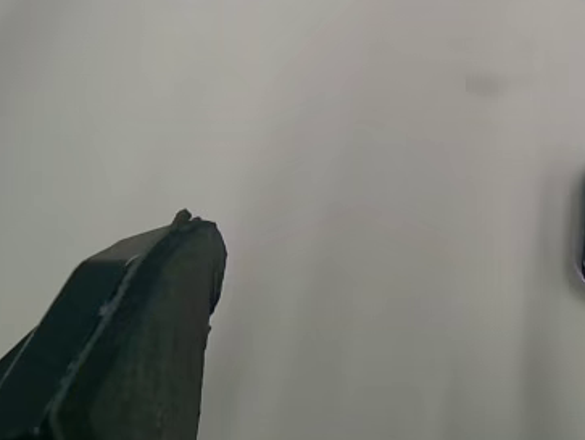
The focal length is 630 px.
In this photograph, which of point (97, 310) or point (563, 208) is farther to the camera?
point (563, 208)

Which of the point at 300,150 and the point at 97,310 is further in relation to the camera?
the point at 300,150

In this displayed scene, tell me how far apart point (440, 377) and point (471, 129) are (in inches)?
2.74

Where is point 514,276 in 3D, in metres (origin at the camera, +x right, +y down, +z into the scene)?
(0.055, 0.014, 0.155)

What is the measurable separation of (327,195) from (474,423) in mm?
70

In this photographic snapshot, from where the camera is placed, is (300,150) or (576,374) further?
(300,150)

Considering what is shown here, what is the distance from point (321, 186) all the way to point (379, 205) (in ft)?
0.059

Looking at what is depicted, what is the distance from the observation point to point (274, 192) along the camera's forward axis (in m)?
0.183

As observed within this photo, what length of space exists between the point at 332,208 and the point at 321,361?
0.138ft

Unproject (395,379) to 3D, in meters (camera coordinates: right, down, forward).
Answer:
(0.024, 0.037, 0.152)

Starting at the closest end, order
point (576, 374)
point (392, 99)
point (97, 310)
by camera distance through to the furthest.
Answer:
point (97, 310)
point (576, 374)
point (392, 99)

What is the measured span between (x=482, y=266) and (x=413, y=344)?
0.026 metres

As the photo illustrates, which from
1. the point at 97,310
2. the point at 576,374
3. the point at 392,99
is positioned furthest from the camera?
the point at 392,99

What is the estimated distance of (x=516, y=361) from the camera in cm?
14.7

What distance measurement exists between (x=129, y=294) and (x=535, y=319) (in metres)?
0.109

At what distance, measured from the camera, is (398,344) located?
156 millimetres

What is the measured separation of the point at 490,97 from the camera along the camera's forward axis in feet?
0.587

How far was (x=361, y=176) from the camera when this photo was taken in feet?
0.586

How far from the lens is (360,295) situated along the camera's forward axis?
163 mm

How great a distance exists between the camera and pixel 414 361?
6.02 inches

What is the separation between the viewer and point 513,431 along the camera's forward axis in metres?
0.141

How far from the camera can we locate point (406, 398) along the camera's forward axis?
5.89 inches

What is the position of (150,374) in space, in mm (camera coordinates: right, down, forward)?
(-15, 17, 73)
